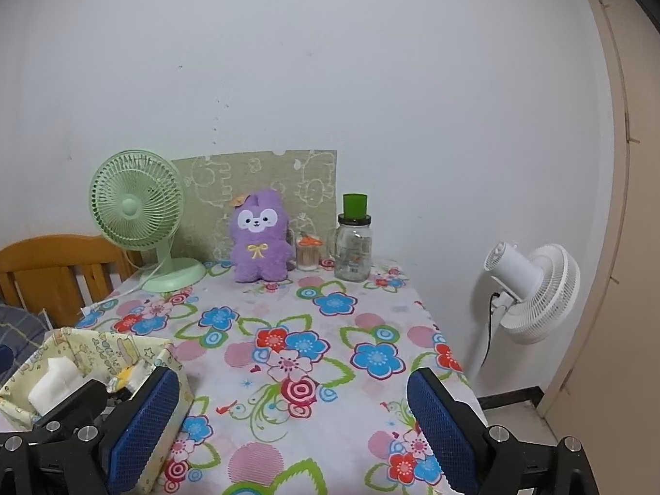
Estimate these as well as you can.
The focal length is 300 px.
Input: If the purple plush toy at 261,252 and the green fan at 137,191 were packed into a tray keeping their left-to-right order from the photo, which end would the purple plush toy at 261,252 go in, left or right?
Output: Right.
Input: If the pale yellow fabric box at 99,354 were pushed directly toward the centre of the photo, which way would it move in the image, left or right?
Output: Right.
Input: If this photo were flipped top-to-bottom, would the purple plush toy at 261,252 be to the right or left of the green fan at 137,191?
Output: Right.
